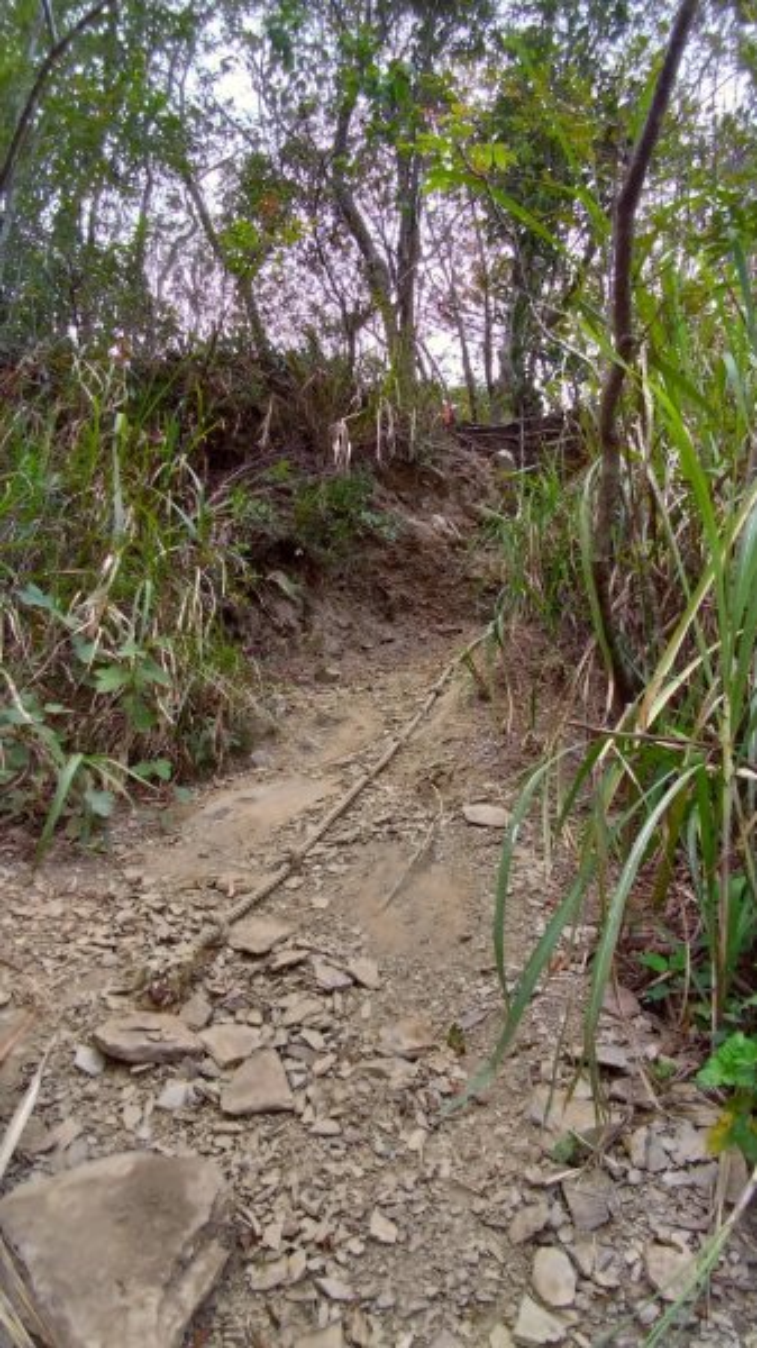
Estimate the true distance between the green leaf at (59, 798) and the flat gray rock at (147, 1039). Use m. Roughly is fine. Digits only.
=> 0.7
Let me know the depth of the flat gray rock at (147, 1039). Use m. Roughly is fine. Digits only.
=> 2.0
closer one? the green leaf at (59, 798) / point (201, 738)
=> green leaf at (59, 798)
